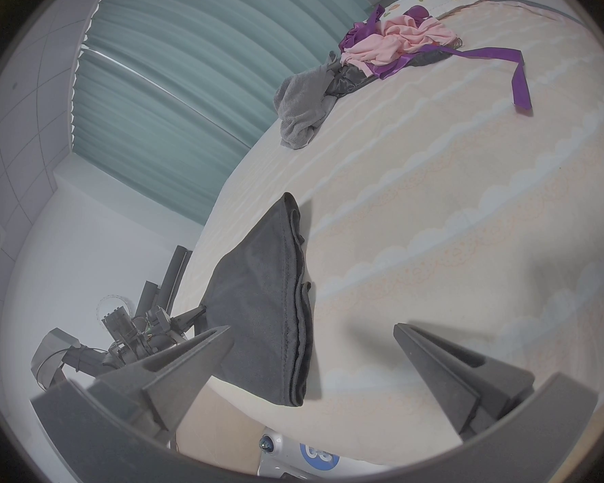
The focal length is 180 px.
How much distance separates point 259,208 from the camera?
1.281ft

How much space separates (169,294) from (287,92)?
2.588m

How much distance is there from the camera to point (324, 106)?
0.365 meters

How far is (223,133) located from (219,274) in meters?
1.671

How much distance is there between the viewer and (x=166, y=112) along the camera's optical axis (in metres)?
1.200

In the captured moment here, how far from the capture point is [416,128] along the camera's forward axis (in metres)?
0.149

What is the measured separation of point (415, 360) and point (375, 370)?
0.040 meters

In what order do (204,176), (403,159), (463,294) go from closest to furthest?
(463,294), (403,159), (204,176)

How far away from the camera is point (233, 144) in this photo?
155.8 centimetres

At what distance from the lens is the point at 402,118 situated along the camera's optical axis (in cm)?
17.0

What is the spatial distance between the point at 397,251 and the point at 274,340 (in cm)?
13.6

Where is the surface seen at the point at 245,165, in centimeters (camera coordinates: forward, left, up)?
(101.6, 35.2, 46.7)

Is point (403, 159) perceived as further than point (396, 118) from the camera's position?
No

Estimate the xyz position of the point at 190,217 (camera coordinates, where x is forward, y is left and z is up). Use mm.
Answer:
(2420, 1690, 367)

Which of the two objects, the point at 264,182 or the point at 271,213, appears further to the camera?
the point at 264,182

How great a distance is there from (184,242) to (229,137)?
1.650 metres

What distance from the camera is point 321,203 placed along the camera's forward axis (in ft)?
0.717

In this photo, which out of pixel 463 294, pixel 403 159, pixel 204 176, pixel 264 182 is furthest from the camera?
pixel 204 176

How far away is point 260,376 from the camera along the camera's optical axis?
14.5 centimetres

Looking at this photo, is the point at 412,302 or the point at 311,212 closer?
the point at 412,302

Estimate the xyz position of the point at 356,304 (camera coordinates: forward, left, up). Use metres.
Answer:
(0.126, -0.041, -0.048)

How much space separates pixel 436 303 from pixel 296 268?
124mm

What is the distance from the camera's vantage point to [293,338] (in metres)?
0.142
